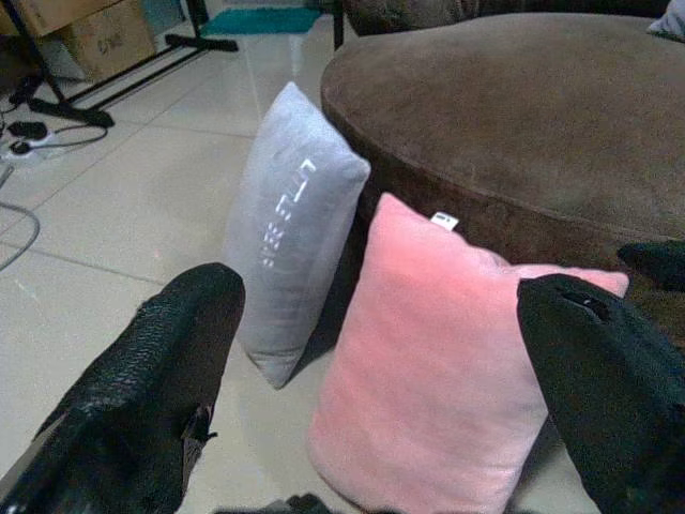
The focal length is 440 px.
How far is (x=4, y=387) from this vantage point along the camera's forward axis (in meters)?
0.719

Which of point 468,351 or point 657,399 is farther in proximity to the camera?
point 468,351

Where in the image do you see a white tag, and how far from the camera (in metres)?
(445, 221), 0.488 metres

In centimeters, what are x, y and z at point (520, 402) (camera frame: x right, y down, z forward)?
(16.4, 14.0, 41.9)

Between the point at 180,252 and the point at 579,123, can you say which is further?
the point at 180,252

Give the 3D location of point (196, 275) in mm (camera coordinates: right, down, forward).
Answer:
(-30, 4, 84)

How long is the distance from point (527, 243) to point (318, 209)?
0.232 metres

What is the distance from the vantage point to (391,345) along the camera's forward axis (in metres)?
0.467

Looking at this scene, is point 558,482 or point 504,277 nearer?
point 504,277

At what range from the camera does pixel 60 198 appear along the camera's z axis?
43.06 inches

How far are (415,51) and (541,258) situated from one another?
32.0 cm

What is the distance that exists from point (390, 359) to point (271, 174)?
0.265 m

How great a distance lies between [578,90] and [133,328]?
50.6 cm

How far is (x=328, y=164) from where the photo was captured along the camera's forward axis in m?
0.493

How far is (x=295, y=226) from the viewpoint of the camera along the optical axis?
53.1 cm

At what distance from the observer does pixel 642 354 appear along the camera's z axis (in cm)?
6.7

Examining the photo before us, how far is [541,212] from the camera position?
419 millimetres

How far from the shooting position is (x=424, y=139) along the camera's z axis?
1.558 ft
